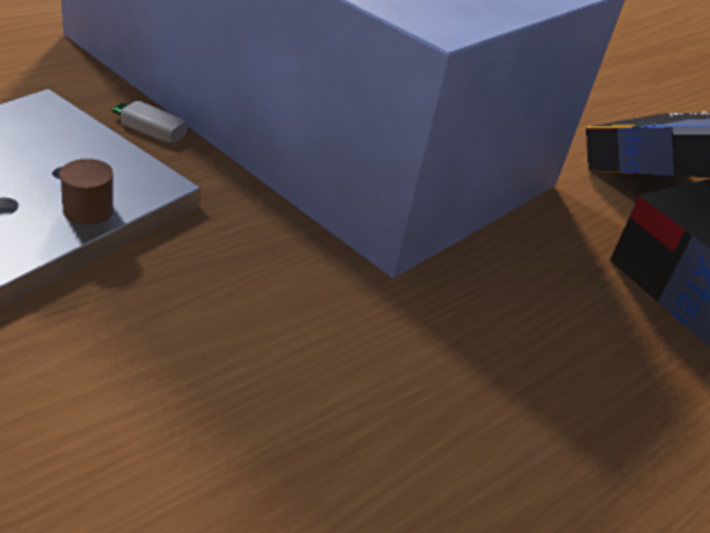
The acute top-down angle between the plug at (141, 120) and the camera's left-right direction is 26°.
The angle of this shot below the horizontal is 39°.
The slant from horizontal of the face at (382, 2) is 0°.
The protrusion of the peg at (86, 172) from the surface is 16 mm.
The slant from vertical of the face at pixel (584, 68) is 0°.
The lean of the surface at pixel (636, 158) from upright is 0°.
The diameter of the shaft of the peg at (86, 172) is 18 mm.
